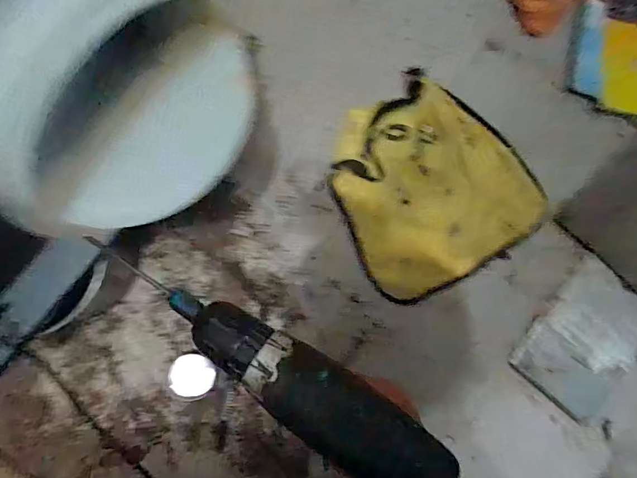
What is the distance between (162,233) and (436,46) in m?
0.465

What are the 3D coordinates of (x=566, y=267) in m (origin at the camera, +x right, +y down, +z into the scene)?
(0.363, 0.042, 0.604)

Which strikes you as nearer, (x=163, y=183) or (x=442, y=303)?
(x=163, y=183)

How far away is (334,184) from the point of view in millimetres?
552

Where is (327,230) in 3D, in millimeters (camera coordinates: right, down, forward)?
(12, -12, 549)

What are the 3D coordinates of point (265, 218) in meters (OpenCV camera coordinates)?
(-0.069, -0.027, 0.539)

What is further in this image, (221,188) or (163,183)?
(221,188)

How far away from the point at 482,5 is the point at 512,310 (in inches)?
17.64

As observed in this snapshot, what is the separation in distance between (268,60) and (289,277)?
294 millimetres

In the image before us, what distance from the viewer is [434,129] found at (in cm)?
56.5

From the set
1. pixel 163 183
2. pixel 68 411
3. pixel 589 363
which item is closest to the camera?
pixel 163 183

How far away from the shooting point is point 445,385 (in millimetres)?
549

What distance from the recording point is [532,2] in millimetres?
589

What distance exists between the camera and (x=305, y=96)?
1.860 ft

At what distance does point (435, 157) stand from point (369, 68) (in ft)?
0.506

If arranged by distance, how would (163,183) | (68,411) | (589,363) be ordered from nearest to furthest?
(163,183) → (68,411) → (589,363)

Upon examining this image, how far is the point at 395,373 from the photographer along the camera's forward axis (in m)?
0.549

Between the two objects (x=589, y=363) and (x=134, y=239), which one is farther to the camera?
(x=589, y=363)

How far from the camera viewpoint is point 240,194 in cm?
53.0

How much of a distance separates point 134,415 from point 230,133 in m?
0.405

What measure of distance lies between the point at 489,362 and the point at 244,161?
0.414 metres

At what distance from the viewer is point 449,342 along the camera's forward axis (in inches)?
21.77

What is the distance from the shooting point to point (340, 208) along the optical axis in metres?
0.552
